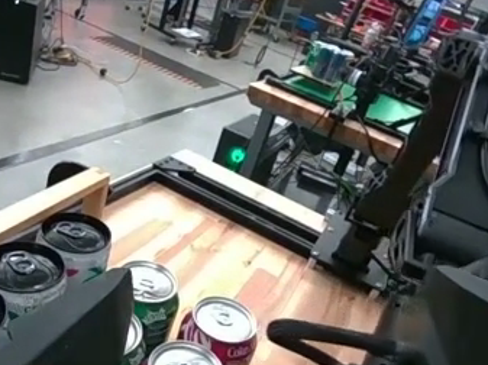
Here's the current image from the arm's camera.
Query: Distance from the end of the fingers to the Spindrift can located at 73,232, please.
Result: approx. 299 mm
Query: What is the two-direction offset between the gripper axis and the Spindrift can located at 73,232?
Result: 145 mm to the left and 90 mm down
